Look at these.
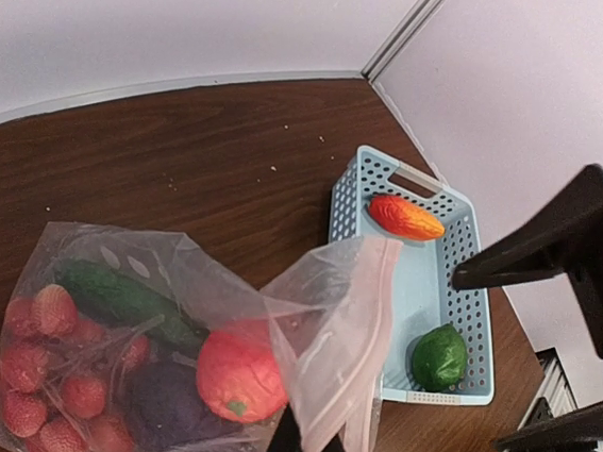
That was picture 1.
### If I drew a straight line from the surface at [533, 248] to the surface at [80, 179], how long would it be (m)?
About 0.400 metres, straight-line.

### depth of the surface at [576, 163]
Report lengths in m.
Close to 0.465 metres.

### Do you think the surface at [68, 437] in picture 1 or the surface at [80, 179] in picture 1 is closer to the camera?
Closer: the surface at [68, 437] in picture 1

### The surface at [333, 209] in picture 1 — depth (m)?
That's 0.456 metres.

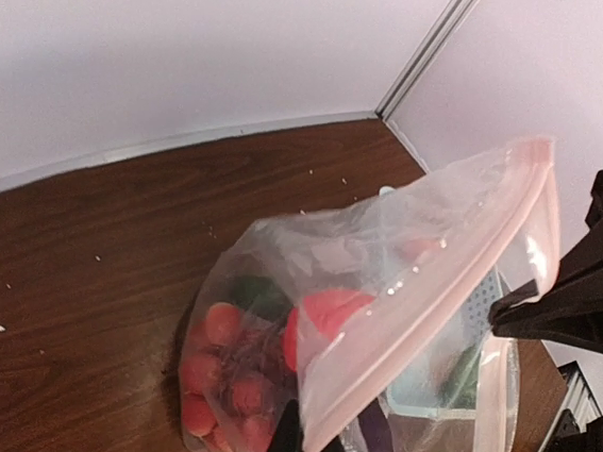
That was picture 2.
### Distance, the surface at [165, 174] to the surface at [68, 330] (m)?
0.238 metres or so.

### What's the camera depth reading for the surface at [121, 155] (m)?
I'd estimate 0.442 metres.

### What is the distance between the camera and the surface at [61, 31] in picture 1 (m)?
I'd say 0.297 metres.

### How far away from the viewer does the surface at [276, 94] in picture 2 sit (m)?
Estimated at 0.561 metres.

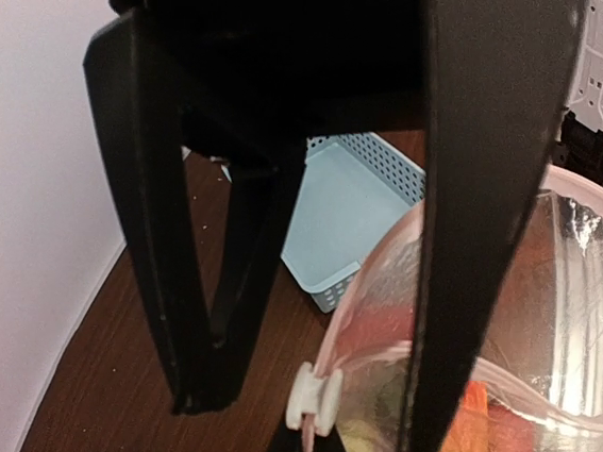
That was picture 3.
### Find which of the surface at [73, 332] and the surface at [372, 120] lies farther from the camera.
My answer is the surface at [73, 332].

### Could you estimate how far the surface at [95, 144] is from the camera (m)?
About 0.568 metres from the camera.

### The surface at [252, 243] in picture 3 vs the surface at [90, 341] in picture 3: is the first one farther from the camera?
no

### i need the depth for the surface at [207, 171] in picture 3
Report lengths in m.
The surface at [207, 171] in picture 3 sits about 0.688 metres away.

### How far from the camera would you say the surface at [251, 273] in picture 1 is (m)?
0.382 metres or so.

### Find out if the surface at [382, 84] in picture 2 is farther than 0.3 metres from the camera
yes

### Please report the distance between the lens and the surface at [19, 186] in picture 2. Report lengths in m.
About 0.355 metres from the camera.

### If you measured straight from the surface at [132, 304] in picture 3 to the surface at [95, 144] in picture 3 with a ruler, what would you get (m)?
It's about 0.295 metres.

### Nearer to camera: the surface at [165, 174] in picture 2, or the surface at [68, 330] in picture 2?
The surface at [68, 330] in picture 2 is nearer the lens.

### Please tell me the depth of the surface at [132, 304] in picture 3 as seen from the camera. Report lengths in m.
Close to 0.533 metres.

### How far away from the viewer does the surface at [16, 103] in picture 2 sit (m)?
It's roughly 0.300 metres from the lens.

